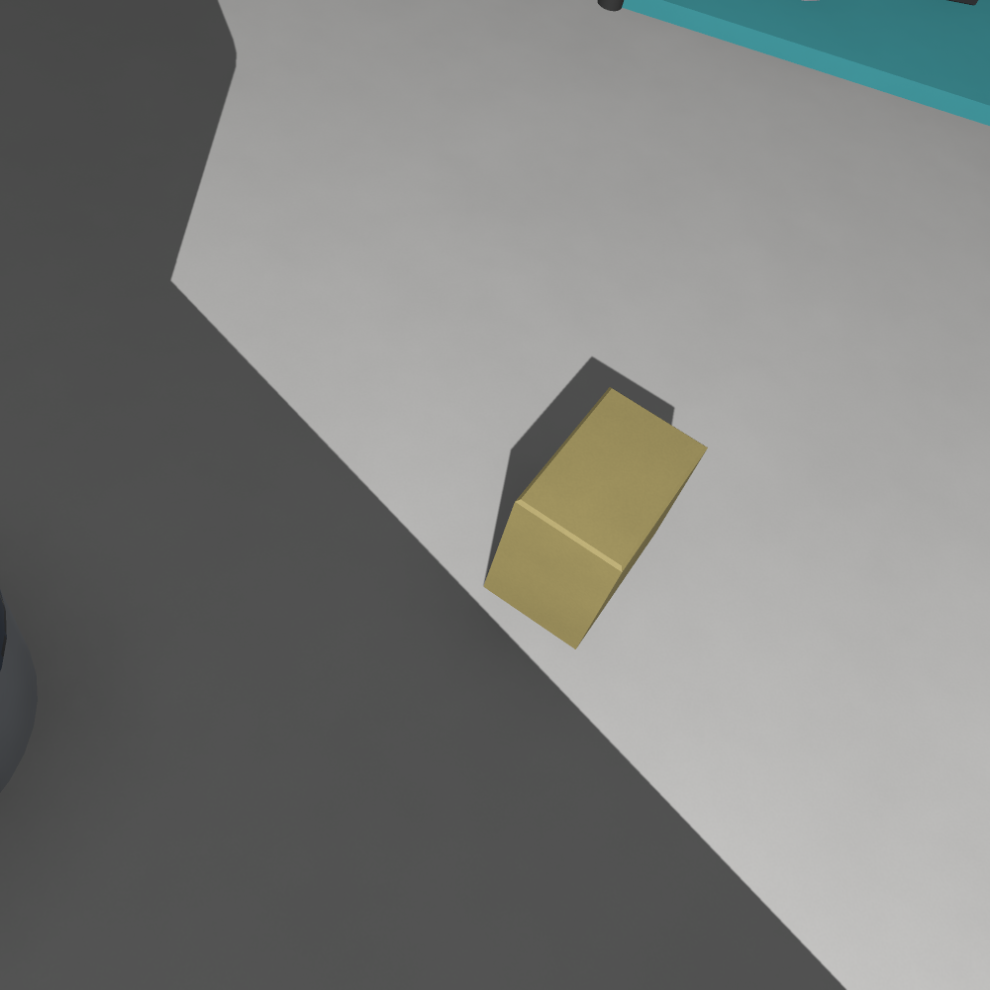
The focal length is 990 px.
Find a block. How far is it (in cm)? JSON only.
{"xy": [590, 515], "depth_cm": 28.1}
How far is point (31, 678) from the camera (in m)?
0.271
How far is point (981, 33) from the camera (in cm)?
57.4
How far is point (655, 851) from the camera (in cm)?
28.5
